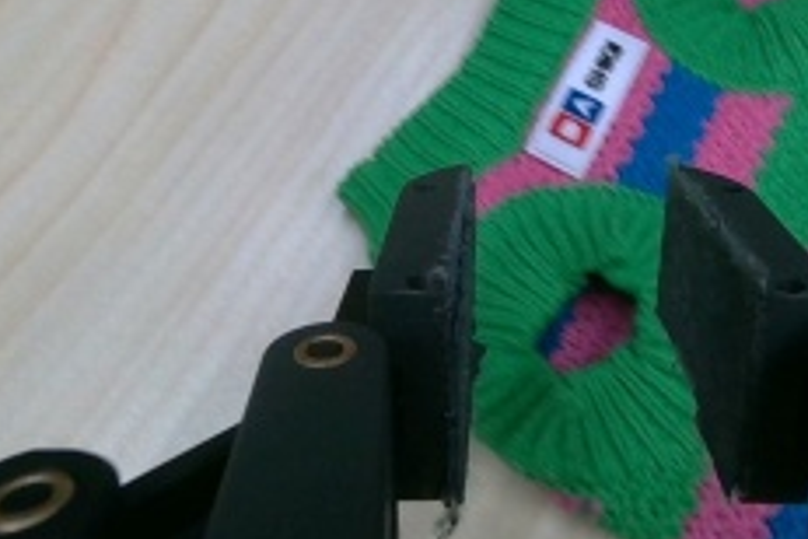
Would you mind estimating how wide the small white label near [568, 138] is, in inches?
0.6 in.
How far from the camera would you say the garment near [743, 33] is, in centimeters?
18.4 cm.
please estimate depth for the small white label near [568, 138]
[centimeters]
16.8 cm.
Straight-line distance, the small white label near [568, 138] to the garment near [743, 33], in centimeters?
5.3 cm.
